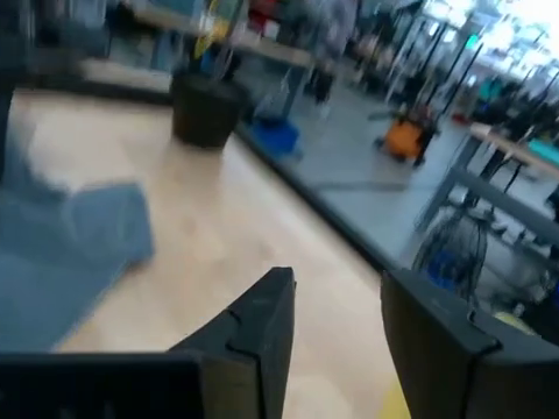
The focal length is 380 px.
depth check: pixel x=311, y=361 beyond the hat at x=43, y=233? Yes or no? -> Yes.
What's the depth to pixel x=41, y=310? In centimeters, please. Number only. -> 24.1
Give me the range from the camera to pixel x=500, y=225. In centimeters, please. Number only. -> 235.1
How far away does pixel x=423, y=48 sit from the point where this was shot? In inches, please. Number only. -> 158.1
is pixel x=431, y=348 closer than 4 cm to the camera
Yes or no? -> No.
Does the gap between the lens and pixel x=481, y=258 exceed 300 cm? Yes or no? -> No.
